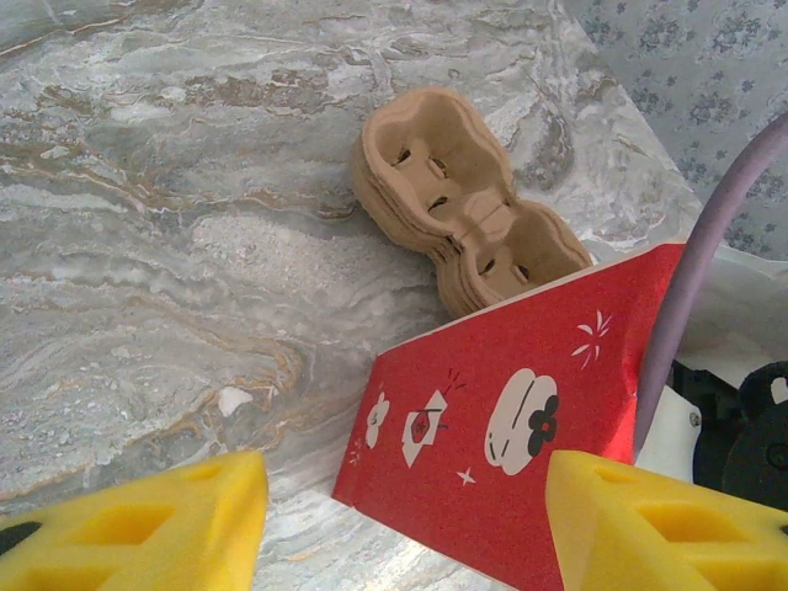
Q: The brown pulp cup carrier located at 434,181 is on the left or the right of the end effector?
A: right
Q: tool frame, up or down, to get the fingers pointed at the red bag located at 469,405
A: down
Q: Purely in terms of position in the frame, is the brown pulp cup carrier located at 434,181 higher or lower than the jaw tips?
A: higher
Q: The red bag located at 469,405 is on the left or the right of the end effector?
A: right
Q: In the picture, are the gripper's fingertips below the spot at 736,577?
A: no
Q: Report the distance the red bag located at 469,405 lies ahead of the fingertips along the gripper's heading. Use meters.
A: 0.11
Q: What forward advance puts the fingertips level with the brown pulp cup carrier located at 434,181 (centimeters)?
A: 32
